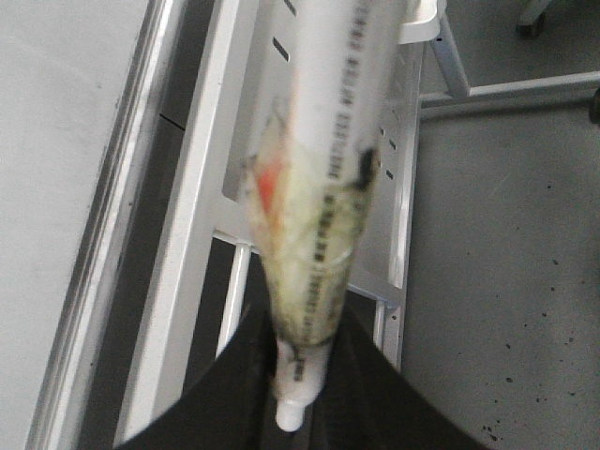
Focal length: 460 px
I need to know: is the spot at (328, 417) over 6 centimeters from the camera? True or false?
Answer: True
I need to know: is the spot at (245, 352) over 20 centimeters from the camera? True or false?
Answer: False
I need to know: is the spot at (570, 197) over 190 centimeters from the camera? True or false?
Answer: False
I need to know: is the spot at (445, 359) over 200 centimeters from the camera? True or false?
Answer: False
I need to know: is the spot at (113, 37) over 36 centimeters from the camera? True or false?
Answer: False
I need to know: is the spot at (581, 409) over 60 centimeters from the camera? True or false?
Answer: True
